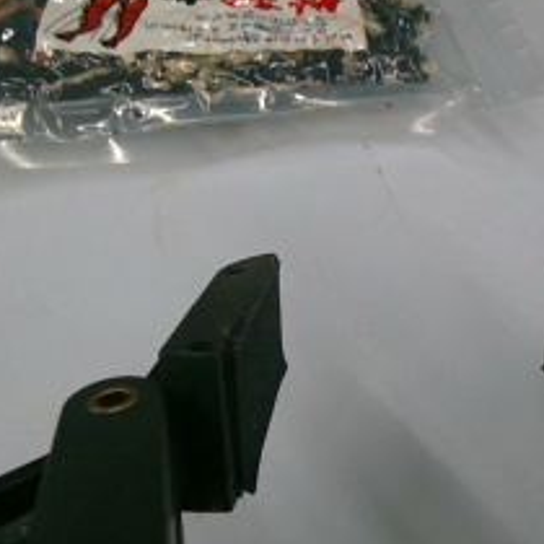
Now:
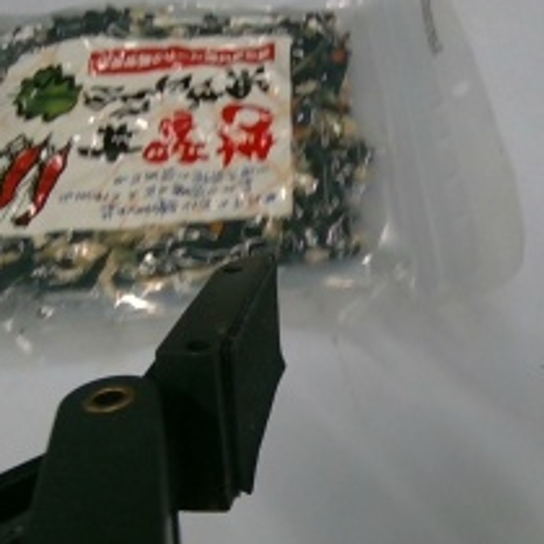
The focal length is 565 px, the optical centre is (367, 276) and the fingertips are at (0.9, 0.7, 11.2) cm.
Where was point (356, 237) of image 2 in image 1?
[423, 69]
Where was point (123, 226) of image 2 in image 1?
[209, 52]
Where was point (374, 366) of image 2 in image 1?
[443, 165]
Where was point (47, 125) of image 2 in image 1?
out of view
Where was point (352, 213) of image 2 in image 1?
[418, 54]
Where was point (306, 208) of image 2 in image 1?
[379, 47]
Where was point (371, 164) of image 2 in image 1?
[430, 21]
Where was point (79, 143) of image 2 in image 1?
out of view
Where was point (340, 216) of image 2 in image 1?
[408, 55]
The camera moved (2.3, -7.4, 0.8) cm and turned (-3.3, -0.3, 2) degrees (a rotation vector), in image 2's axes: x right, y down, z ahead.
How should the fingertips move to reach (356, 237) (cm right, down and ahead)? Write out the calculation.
Match in image 1: (423, 69)
Lens distortion: small
With the camera's turn undone = (423, 69) rotated by (3.3, 0.3, -2) degrees = (419, 29)
Parallax in y = 29 - 237 = -208 px
Pixels from centre = 29 - 276 = -247 px
Depth = (focal length * move down - pixels from centre * move ahead) / parallax = (565 * (-7.4) - (-247) * 0.8) / (-208) = (-4181 - (-197.6)) / (-208) = -3983.4 / (-208) = 19.2 cm
Right of the camera = (x - centre x) * depth / focal length = (356 - 367) * 19.2 / 565 = -0.4 cm
Down from the camera = (y - centre y) * depth / focal length = (237 - 276) * 19.2 / 565 = -1.3 cm
From the fingertips = (right, down, depth) - fingertips = (-0.4, -1.3, 19.2) - (0.9, 0.7, 11.2) = (-1.3, -2.0, 8.0) cm
Between the fingers? no
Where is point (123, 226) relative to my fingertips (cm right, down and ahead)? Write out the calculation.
Match in image 1: (209, 52)
Lens distortion: small
With the camera's turn undone = (209, 52) rotated by (3.3, 0.3, -2) degrees = (200, 20)
Parallax in y = 20 - 226 = -206 px
Pixels from centre = 20 - 276 = -256 px
Depth = (focal length * move down - pixels from centre * move ahead) / parallax = (565 * (-7.4) - (-256) * 0.8) / (-206) = (-4181 - (-204.8)) / (-206) = -3976.2 / (-206) = 19.3 cm
Right of the camera = (x - centre x) * depth / focal length = (123 - 367) * 19.3 / 565 = -8.3 cm
Down from the camera = (y - centre y) * depth / focal length = (226 - 276) * 19.3 / 565 = -1.7 cm
From the fingertips = (right, down, depth) - fingertips = (-8.3, -1.7, 19.3) - (0.9, 0.7, 11.2) = (-9.2, -2.4, 8.1) cm
Between the fingers? no
